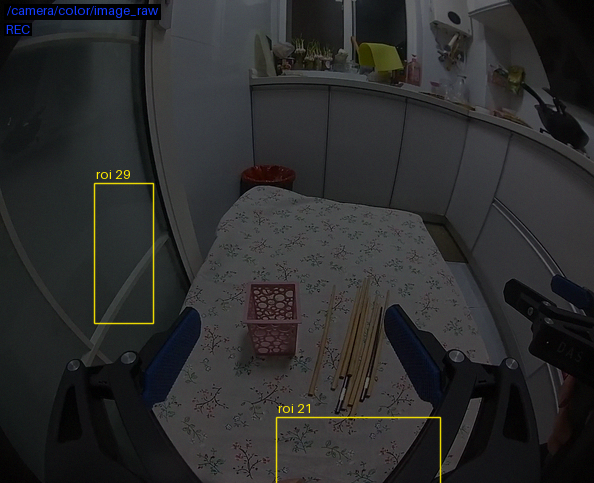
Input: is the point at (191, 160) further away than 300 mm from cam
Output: Yes
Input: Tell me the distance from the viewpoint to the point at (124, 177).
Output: 261 mm
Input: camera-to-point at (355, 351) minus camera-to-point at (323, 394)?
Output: 51 mm
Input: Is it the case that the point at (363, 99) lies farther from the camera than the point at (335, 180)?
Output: No
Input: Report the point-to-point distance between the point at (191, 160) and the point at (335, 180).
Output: 800 mm
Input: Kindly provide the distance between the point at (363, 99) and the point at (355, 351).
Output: 1085 mm
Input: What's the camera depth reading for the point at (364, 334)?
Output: 363 mm
